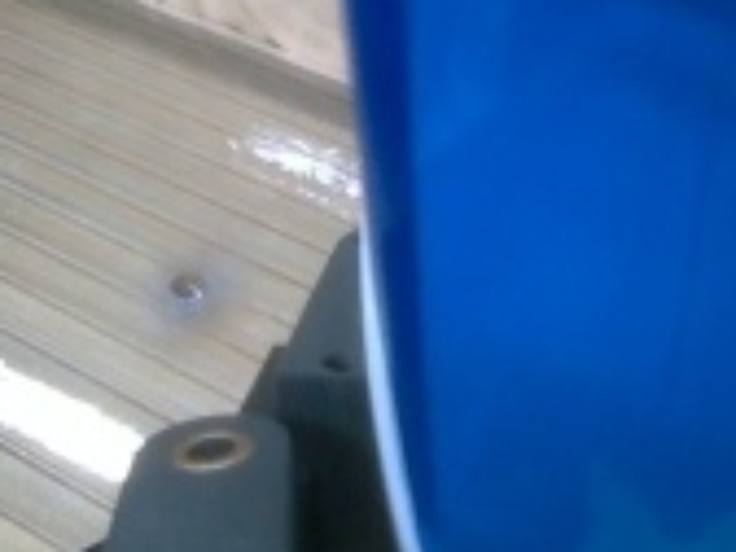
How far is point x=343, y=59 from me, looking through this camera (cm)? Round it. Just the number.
25
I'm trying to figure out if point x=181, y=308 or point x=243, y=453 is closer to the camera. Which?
point x=243, y=453
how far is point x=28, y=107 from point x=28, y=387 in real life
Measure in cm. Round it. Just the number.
9
